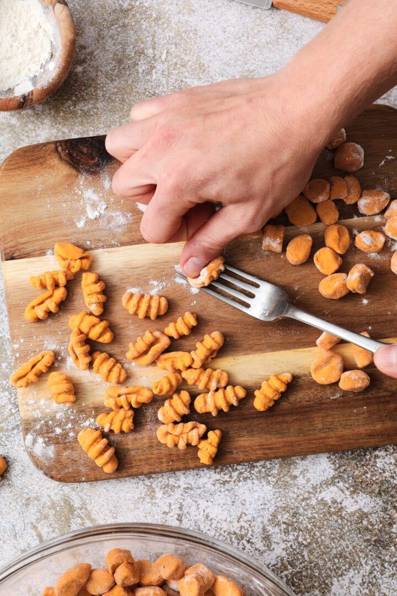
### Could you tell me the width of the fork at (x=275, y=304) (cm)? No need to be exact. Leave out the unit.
2

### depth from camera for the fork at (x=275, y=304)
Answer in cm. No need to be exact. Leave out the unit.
51

